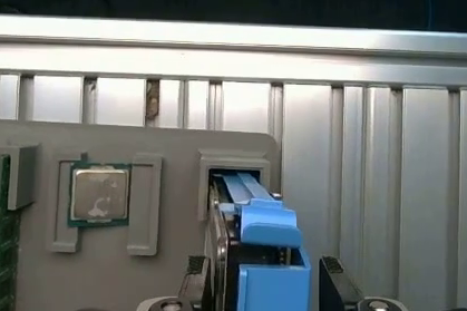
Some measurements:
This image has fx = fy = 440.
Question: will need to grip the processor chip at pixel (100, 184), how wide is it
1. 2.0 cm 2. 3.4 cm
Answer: 2

